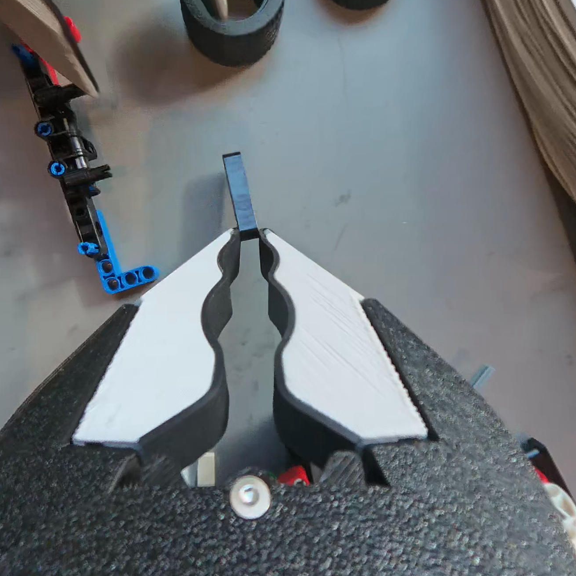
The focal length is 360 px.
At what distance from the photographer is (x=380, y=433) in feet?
0.22

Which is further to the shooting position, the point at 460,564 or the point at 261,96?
the point at 261,96

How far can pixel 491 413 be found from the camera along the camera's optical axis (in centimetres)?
7.4

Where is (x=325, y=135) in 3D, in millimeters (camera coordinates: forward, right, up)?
(164, 16, 72)

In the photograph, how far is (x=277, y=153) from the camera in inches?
6.36

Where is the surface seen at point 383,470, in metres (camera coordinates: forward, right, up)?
(0.063, 0.015, -0.030)

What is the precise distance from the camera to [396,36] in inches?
6.53

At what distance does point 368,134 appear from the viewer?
0.17 meters

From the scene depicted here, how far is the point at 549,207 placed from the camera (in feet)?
0.59

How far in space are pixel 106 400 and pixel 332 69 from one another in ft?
0.55

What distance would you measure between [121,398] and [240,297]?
3.83 inches

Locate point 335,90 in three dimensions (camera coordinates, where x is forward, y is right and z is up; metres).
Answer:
(0.164, 0.021, 0.093)

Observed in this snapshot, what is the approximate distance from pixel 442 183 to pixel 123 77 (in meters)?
0.16

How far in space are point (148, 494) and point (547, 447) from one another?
20.1cm

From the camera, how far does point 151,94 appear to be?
5.96 inches

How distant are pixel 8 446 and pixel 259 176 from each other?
134mm

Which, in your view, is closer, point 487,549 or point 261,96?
point 487,549

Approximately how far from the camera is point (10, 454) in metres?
0.06

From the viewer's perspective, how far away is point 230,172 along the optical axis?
14.4 centimetres

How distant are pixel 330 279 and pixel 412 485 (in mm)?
57
